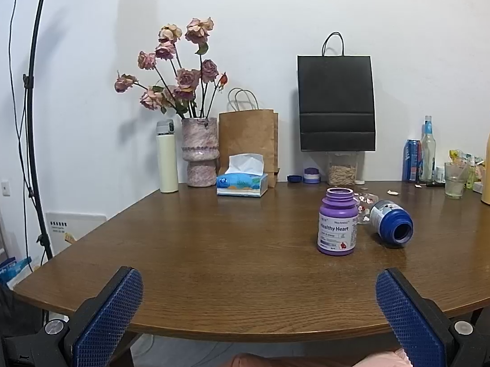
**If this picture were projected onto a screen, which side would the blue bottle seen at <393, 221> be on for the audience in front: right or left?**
Right

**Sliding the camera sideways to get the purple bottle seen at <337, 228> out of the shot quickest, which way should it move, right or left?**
Left

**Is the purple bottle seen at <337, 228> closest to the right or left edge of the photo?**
Right

